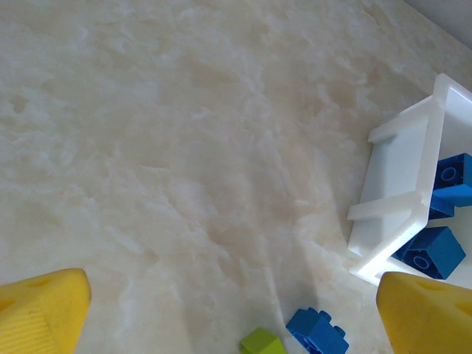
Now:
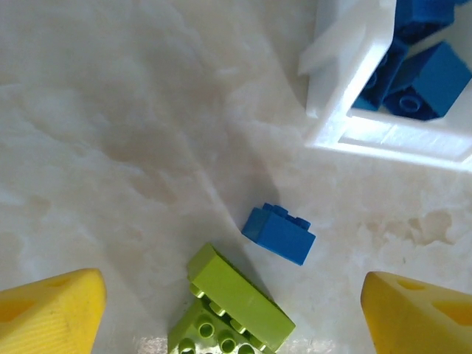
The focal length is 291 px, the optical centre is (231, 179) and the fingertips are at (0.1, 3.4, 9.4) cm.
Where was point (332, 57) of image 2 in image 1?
[378, 218]
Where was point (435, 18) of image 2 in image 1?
[442, 210]
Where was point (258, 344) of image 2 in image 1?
out of view
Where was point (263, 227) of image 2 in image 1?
[313, 326]
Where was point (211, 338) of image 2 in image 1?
out of view
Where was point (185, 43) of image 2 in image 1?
[279, 176]
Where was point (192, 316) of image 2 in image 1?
out of view
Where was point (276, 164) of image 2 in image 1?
[320, 278]
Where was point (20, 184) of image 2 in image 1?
[143, 238]
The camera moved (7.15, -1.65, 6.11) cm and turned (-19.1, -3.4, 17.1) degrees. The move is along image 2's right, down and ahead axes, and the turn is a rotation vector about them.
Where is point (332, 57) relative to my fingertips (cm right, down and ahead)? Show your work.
Same point in image 1: (378, 218)
Lens distortion: small
Corrected for the turn = (378, 218) rotated by (19.1, 3.4, -17.1) degrees = (397, 69)
Shift in x = 397 - 332 = 65 px
Pixels from centre = 397 - 231 = 166 px
Depth = (focal length · move right - pixels from centre · move ahead) / shift = (291 · 7.15 - 166 · 6.11) / 65 = (2080.65 - 1014.26) / 65 = 1066.39 / 65 = 16.4 cm
Right of the camera = (x - centre x) · depth / focal length = (332 - 231) · 16.4 / 291 = 5.7 cm
Down from the camera = (y - centre y) · depth / focal length = (57 - 179) · 16.4 / 291 = -6.9 cm
Offset = (right, down, depth) - fingertips = (5.7, -6.9, 16.4) - (0.1, 3.4, 9.4) = (5.6, -10.3, 7.0) cm
Between the fingers? no
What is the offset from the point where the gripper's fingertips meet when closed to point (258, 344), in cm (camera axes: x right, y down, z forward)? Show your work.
Same point in image 1: out of view, so can't triangulate
Depth by eye ≈ 16.5 cm
Right of the camera = (x - centre x) · depth / focal length = (258 - 231) · 16.5 / 291 = 1.5 cm
Down from the camera = (y - centre y) · depth / focal length = (344 - 179) · 16.5 / 291 = 9.4 cm
Offset = (right, down, depth) - fingertips = (1.5, 9.4, 16.5) - (0.1, 3.4, 9.4) = (1.4, 6.0, 7.1) cm
Between the fingers? no
